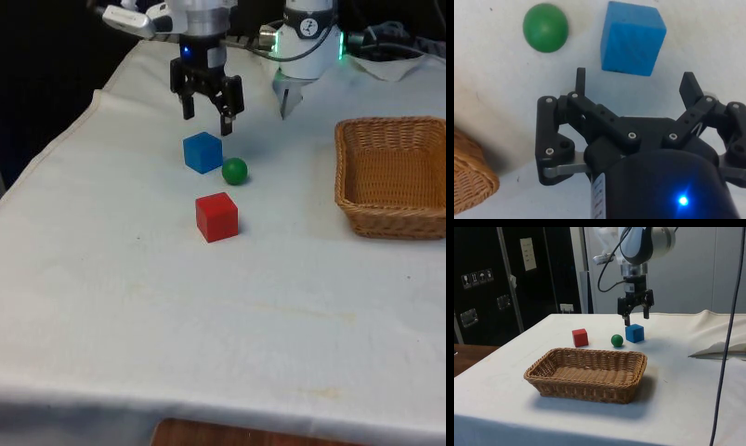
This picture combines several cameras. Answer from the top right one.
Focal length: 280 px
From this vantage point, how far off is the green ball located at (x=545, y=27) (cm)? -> roughly 24.5 cm
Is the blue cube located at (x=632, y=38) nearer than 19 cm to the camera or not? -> no
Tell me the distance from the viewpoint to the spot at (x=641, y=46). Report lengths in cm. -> roughly 24.9 cm
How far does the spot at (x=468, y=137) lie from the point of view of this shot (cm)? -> roughly 38.5 cm
